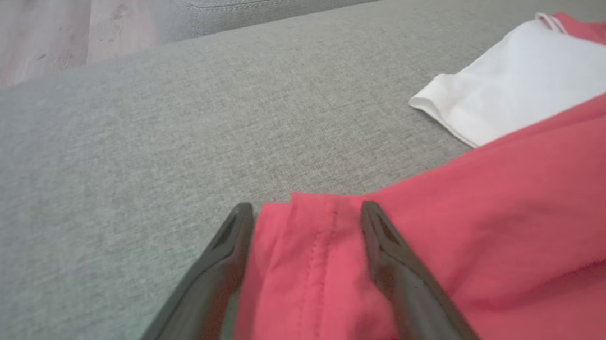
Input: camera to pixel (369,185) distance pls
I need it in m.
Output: The range from the camera to pixel (369,185) is 0.108 m.
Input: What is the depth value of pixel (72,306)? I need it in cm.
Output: Seen from the camera, pixel (72,306) lies at a depth of 7.9 cm.
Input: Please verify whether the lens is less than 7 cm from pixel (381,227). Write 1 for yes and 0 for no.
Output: 0
